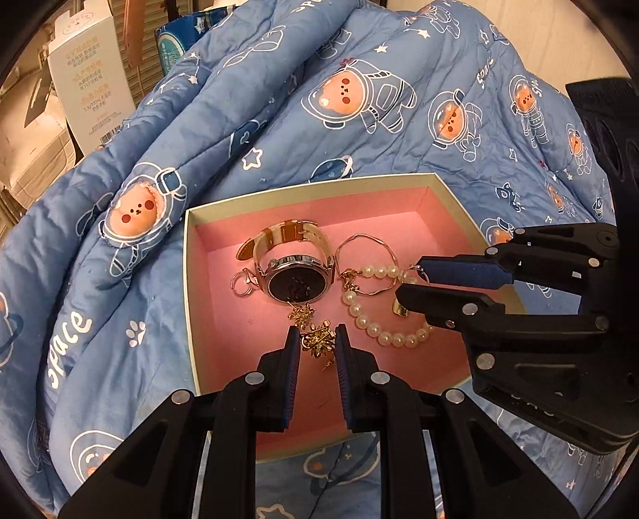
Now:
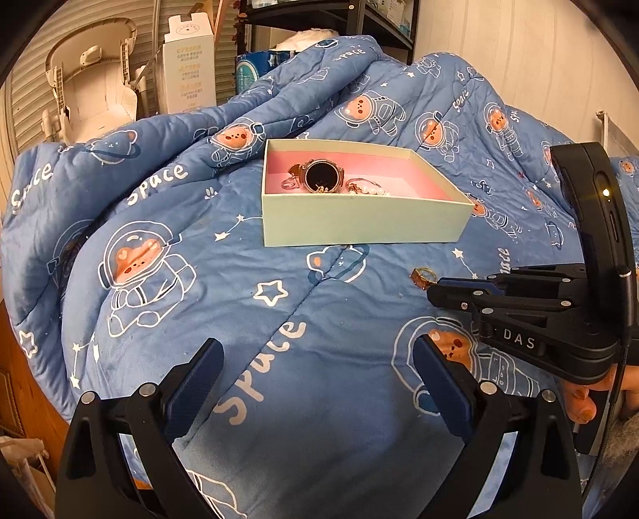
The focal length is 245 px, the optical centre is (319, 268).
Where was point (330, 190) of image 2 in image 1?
[314, 303]
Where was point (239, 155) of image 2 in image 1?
[152, 241]
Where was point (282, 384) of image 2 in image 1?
out of view
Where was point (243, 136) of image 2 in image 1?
[148, 205]
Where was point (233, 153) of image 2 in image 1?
[142, 241]
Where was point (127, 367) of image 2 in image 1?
out of view
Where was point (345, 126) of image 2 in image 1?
[322, 129]
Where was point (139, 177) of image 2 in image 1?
[42, 345]
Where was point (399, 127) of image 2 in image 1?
[406, 118]
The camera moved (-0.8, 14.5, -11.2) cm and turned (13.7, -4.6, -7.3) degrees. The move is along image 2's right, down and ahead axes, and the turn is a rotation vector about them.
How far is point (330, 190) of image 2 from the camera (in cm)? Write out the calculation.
Same point in image 1: (314, 303)
Lens distortion: small
Without the rotation = (314, 303) rotated by (-13.7, 4.6, 7.3) degrees = (325, 366)
Disparity in y = 366 − 190 = 176 px
Pixels from centre = 366 − 268 = 98 px
Depth = (focal length × move down − pixels from centre × move ahead) / disparity = (245 × 14.5 − 98 × (-11.2)) / 176 = (3552.5 − (-1097.6)) / 176 = 4650.1 / 176 = 26.4 cm
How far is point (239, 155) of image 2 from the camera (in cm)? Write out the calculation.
Same point in image 1: (152, 241)
Lens distortion: too large to triangulate
Depth ≈ 27.4 cm
